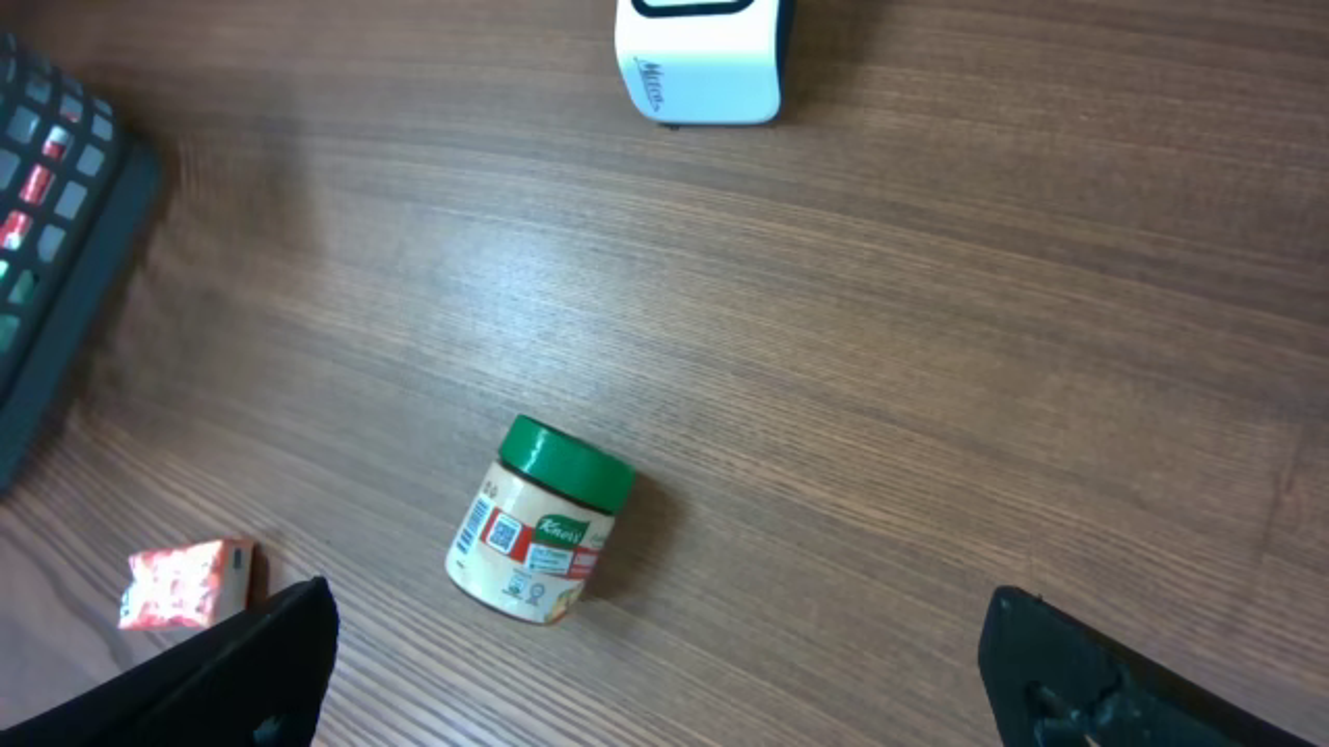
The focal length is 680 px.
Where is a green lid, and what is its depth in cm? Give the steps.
Location: (543, 453)
Endpoints: (507, 435), (626, 494)
Span in pixels = sqrt((626 - 507)^2 + (494 - 435)^2) = 133 px
Physical span: about 6.2 cm
Distance = focal length * physical span / span in pixels = 680 * 6.2 / 133 = 31.7 cm
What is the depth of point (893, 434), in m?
0.32
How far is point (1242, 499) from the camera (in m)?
0.28
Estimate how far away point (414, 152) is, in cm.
47.3
